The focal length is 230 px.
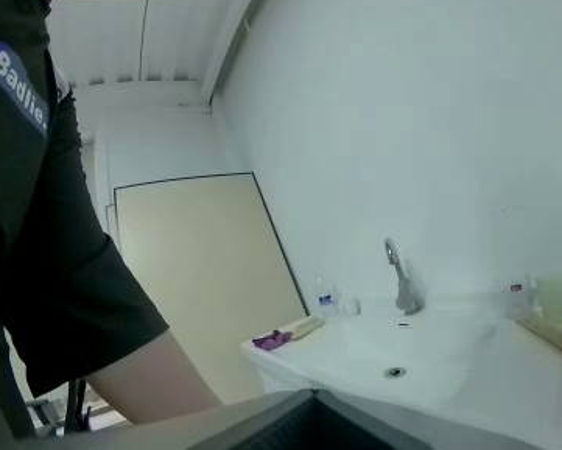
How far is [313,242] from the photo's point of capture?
1.221 metres

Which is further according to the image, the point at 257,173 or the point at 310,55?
the point at 257,173

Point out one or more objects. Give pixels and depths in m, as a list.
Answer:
- sink [450, 351]: 0.468 m

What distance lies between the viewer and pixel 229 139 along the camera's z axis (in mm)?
2034

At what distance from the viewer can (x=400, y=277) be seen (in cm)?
66.9

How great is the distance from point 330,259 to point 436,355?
0.671 metres

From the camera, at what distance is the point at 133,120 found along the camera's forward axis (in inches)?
73.72

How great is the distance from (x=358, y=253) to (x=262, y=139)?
1.005m

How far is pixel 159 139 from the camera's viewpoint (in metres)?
1.887

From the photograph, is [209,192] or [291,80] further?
[209,192]

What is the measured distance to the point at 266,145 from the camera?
1503 mm

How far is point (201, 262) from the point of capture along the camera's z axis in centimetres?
132.9

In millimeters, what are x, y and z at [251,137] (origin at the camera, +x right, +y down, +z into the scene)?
(-213, -610, 1670)

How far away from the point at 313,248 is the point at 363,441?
1.187 meters

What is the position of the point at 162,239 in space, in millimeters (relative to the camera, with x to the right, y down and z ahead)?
(-671, 62, 1307)

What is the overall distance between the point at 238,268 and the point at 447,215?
1125 millimetres

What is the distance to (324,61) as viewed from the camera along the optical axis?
98.4 cm

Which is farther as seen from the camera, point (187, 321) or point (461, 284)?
point (187, 321)
